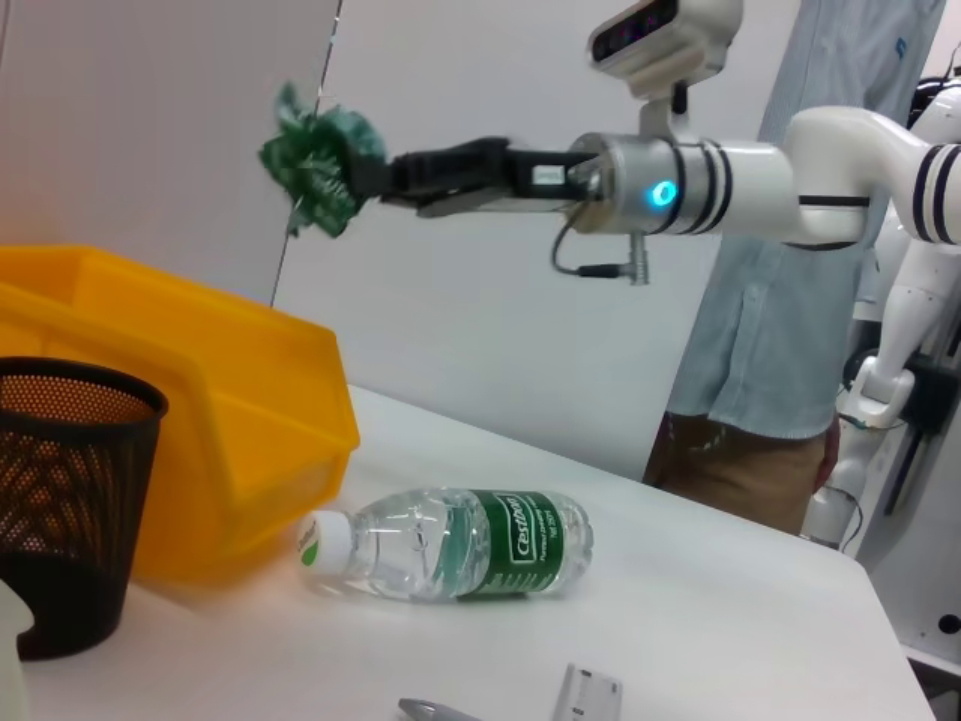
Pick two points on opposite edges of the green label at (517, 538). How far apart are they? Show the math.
True span ≈ 5.7 cm
Edge pixels: (517, 492), (518, 591)
Span in pixels = √((518 − 517)² + (591 − 492)²) = 99 px
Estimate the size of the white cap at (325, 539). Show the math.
True span ≈ 3.2 cm
Edge pixels: (325, 511), (325, 574)
Span in pixels = 574 − 511 = 63 px
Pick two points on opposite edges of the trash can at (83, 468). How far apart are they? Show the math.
True span ≈ 12.6 cm
Edge pixels: (83, 364), (83, 649)
Span in pixels = 649 − 364 = 285 px
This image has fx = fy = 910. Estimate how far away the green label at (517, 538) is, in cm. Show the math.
Depth = focal length × true span / span in pixels = 910 × 5.7 / 99 = 52.4 cm
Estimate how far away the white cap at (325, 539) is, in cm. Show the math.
Depth = focal length × true span / span in pixels = 910 × 3.2 / 63 = 46.2 cm
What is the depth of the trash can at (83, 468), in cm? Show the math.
Depth = focal length × true span / span in pixels = 910 × 12.6 / 285 = 40.2 cm
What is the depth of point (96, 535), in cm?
38.1
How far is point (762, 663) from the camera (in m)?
0.564
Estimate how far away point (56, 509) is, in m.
0.368
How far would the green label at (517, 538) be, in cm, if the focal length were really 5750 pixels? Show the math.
Depth = focal length × true span / span in pixels = 5750 × 5.7 / 99 = 331.1 cm
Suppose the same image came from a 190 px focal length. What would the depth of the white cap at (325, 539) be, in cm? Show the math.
Depth = focal length × true span / span in pixels = 190 × 3.2 / 63 = 9.7 cm
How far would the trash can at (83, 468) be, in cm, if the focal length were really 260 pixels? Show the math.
Depth = focal length × true span / span in pixels = 260 × 12.6 / 285 = 11.5 cm
